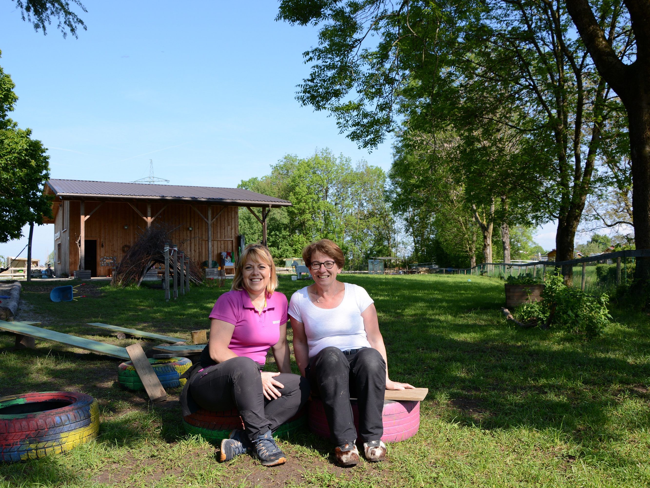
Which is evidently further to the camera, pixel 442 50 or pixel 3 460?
pixel 442 50

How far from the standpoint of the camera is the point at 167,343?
22.2 ft

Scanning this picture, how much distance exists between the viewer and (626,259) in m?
9.41

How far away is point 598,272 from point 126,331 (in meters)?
9.82

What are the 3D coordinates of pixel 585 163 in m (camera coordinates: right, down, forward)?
(8.00, -2.46, 14.34)

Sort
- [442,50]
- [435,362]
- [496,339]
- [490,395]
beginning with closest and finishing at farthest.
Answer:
[490,395] → [435,362] → [496,339] → [442,50]

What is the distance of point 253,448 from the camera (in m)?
3.06

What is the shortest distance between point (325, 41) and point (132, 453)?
10461 mm

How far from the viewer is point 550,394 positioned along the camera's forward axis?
4242mm

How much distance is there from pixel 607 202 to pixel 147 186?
24.9m

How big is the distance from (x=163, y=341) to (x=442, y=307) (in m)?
6.23

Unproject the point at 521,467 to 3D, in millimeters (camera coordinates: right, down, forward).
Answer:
(1181, 1341, 2812)

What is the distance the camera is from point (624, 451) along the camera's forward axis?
301 centimetres

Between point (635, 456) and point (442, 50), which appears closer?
point (635, 456)

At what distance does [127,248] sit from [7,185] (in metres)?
7.46

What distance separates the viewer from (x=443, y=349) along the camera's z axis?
6.29 m

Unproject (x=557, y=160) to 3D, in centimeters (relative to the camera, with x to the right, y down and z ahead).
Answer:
(710, -254, 1425)

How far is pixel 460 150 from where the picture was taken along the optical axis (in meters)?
15.7

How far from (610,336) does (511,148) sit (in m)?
12.2

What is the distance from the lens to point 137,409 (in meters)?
4.03

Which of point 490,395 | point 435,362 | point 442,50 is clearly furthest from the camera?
point 442,50

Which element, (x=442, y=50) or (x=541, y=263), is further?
(x=541, y=263)

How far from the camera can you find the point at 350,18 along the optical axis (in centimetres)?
1069
